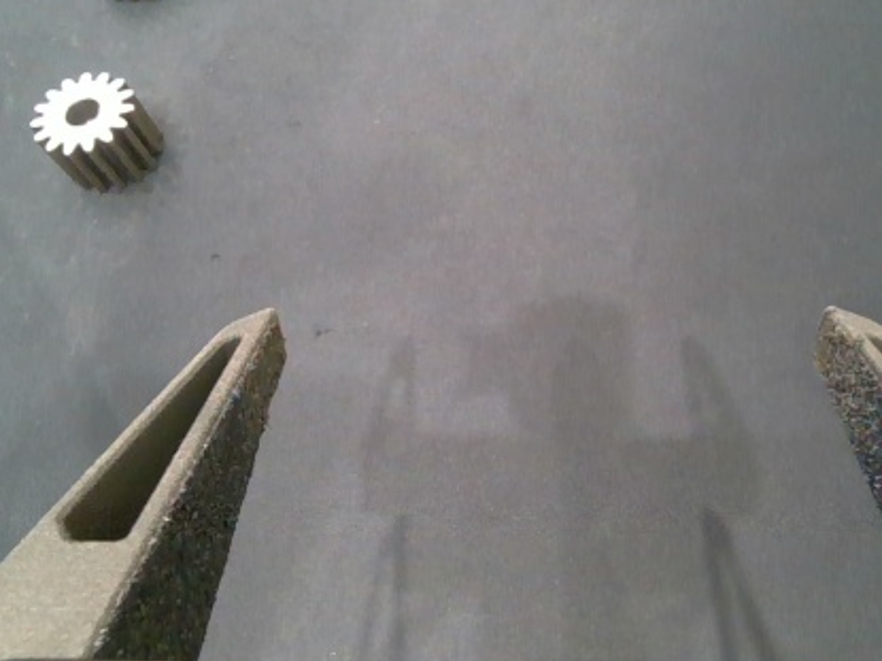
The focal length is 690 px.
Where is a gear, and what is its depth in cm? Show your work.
Pixel: (100, 137)
Edge pixels: (57, 164), (137, 100)
Span in the image = √((137 − 57)² + (164 − 100)²) = 102 px
Physical span ≈ 4.0 cm
Depth = focal length × physical span ÷ span in the image = 690 × 4.0 ÷ 102 = 27.1 cm
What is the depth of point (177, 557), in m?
0.08
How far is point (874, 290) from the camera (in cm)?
25.0
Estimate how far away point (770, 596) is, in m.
0.21
